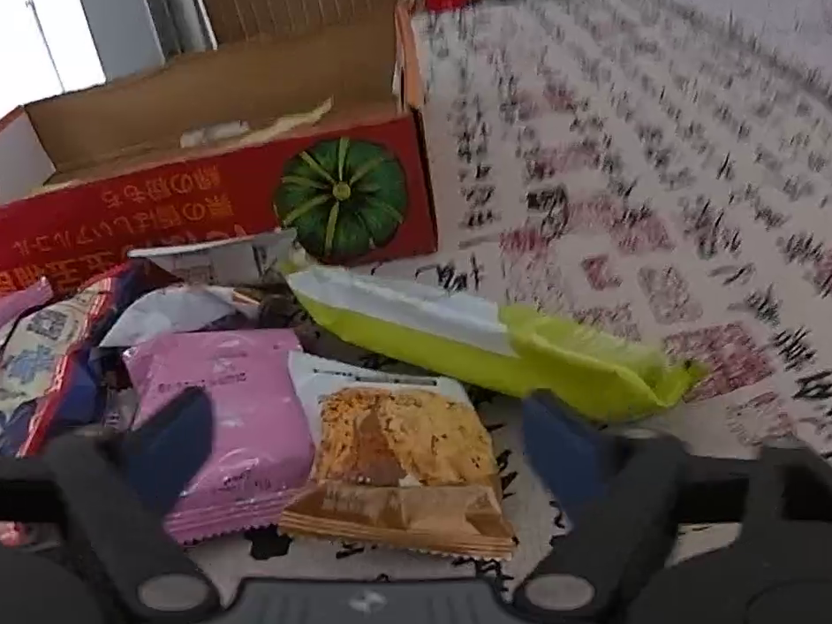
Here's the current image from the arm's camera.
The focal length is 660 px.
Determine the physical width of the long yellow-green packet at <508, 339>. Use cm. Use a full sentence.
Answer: The span of the long yellow-green packet at <508, 339> from edge to edge is 2.5 centimetres.
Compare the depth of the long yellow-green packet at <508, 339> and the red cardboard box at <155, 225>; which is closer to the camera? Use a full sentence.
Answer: Looking at the long yellow-green packet at <508, 339> and the red cardboard box at <155, 225>, what sits nearer the lens is the long yellow-green packet.
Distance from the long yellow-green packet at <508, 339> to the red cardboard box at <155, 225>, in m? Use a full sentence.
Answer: The real-world distance between the red cardboard box at <155, 225> and the long yellow-green packet at <508, 339> is approximately 0.175 metres.
